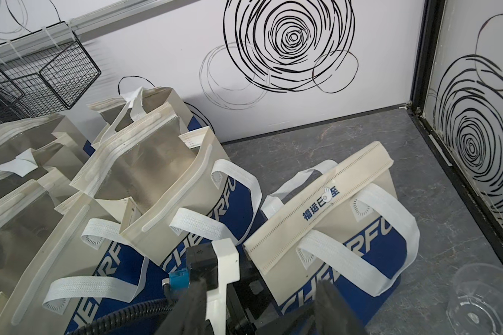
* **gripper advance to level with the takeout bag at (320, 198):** 6 inches.
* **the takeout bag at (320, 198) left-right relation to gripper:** Right.
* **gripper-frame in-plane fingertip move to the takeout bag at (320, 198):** 2 inches right / 3 inches down.
